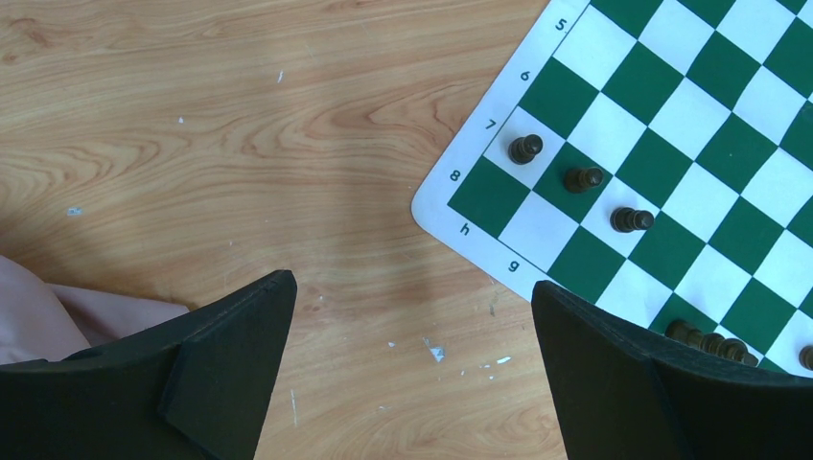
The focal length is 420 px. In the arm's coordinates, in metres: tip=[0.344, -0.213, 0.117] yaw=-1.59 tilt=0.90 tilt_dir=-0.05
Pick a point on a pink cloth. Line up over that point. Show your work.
Pink cloth: pixel (60, 320)
Where the gripper would land: (406, 269)
Gap right in the picture: about -0.166 m
Gap up in the picture: about -0.025 m
Picture right, in the arm's axes = (cos(yaw), sin(yaw)) = (cos(-1.59), sin(-1.59)) = (-0.019, -1.000)
Picture up, in the arm's axes = (-sin(yaw), cos(yaw)) = (1.000, -0.019)
Move = gap right * picture right + gap up * picture up = -0.166 * (-0.019, -1.000) + (-0.025) * (1.000, -0.019) = (-0.022, 0.166) m
Goal = tip + move = (0.344, -0.213) + (-0.022, 0.166) = (0.322, -0.047) m
Distance to move = sqrt((-0.022)^2 + 0.166^2) = 0.167 m
Already lined up (within 0.02 m)? 0.167 >= 0.02, so no
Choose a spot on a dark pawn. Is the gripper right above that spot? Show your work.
Dark pawn: pixel (526, 148)
Where the gripper would land: (406, 269)
Gap right in the picture: about 0.065 m
Gap up in the picture: about 0.069 m
Picture right, in the arm's axes = (cos(yaw), sin(yaw)) = (cos(-1.59), sin(-1.59)) = (-0.019, -1.000)
Picture up, in the arm's axes = (-sin(yaw), cos(yaw)) = (1.000, -0.019)
Move = gap right * picture right + gap up * picture up = 0.065 * (-0.019, -1.000) + 0.069 * (1.000, -0.019) = (0.068, -0.066) m
Goal = tip + move = (0.344, -0.213) + (0.068, -0.066) = (0.412, -0.279) m
Distance to move = sqrt(0.068^2 + (-0.066)^2) = 0.095 m
Lined up (within 0.02 m)? 0.095 >= 0.02, so no
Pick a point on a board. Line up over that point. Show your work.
Board: pixel (659, 86)
Where the gripper would land: (406, 269)
Gap right in the picture: about 0.155 m
Gap up in the picture: about 0.116 m
Picture right, in the arm's axes = (cos(yaw), sin(yaw)) = (cos(-1.59), sin(-1.59)) = (-0.019, -1.000)
Picture up, in the arm's axes = (-sin(yaw), cos(yaw)) = (1.000, -0.019)
Move = gap right * picture right + gap up * picture up = 0.155 * (-0.019, -1.000) + 0.116 * (1.000, -0.019) = (0.113, -0.157) m
Goal = tip + move = (0.344, -0.213) + (0.113, -0.157) = (0.457, -0.370) m
Distance to move = sqrt(0.113^2 + (-0.157)^2) = 0.193 m
Already lined up (within 0.02 m)? 0.193 >= 0.02, so no
